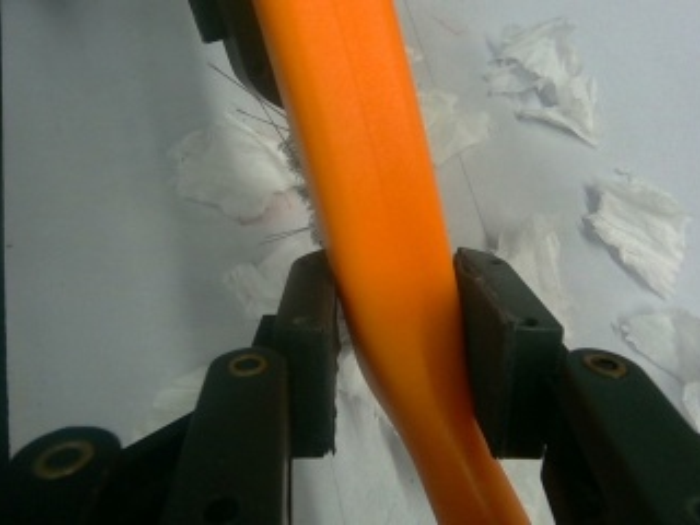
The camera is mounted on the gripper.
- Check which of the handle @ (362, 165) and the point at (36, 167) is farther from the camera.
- The point at (36, 167)
